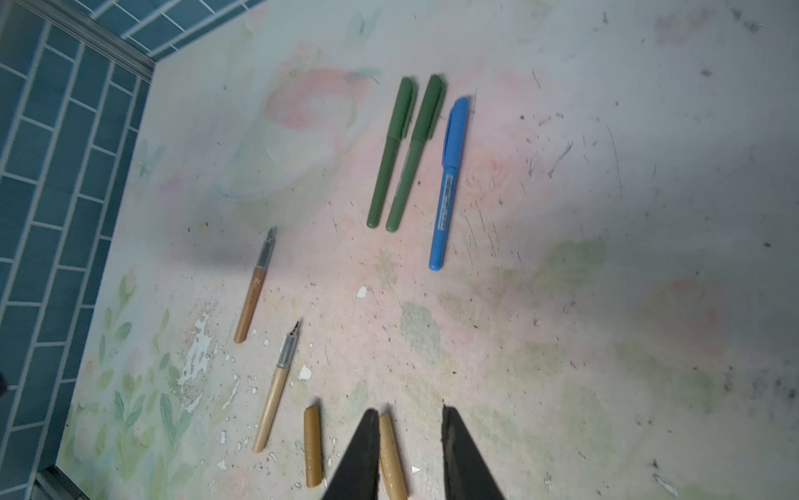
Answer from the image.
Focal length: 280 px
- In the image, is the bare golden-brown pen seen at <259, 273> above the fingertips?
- Yes.
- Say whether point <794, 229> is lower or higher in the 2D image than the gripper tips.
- Point <794, 229> is higher in the 2D image.
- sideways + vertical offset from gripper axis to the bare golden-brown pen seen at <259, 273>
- The sideways and vertical offset from the gripper's axis to the bare golden-brown pen seen at <259, 273> is 16.1 cm to the left and 6.4 cm down.
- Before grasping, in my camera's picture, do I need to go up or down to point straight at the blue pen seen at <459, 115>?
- Going by the hand-eye camera, the hand must shift toward the blue pen seen at <459, 115> up.
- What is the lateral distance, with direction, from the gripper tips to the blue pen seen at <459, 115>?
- Measured sideways from the fingers, the position of the blue pen seen at <459, 115> is 4.8 cm to the right.
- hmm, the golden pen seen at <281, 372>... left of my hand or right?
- To bring the tool in line with the golden pen seen at <281, 372>, nudge it left.
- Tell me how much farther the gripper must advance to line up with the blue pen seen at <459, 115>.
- Projected onto the approach axis, the distance from the fingertips to the blue pen seen at <459, 115> comes to 20.1 cm.
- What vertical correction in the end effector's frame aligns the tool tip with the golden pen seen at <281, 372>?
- The gripper's vertical error to the golden pen seen at <281, 372>, expressed in its own frame, is 12.5 cm down.
